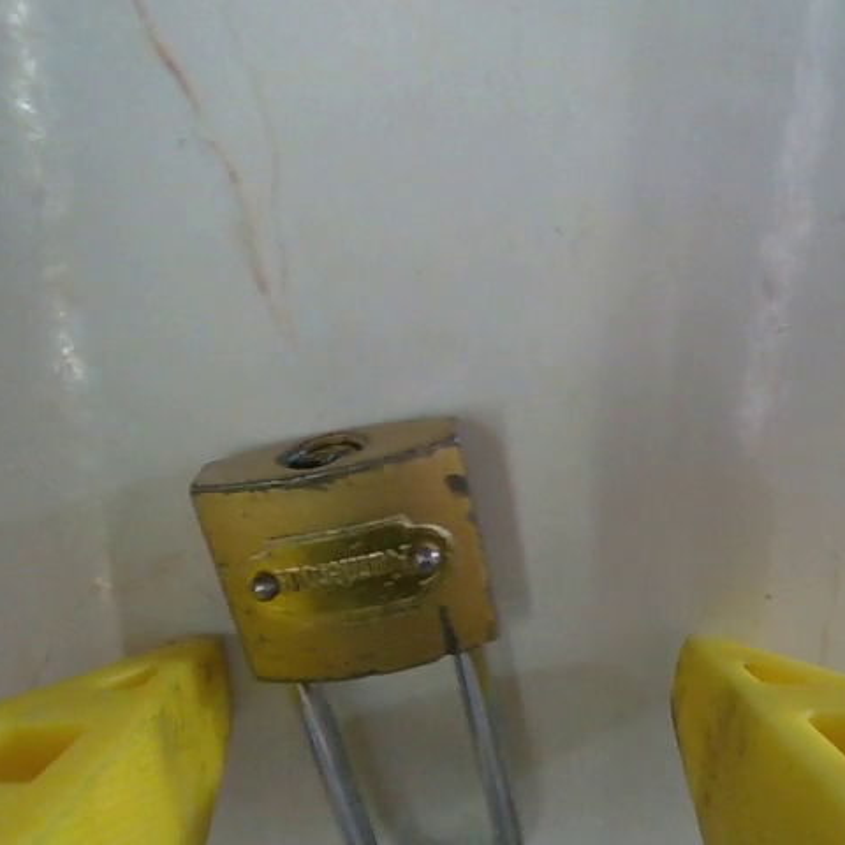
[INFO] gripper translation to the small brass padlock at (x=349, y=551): 11 millimetres left, 27 millimetres up, 8 millimetres back.
